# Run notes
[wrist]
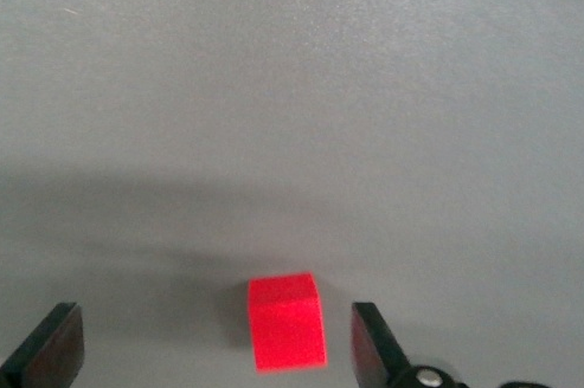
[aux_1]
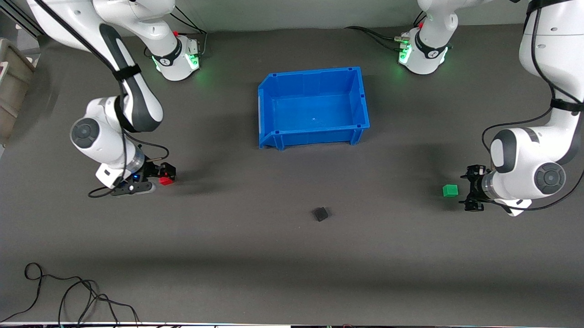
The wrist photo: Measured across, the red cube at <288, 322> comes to 36 millimeters.
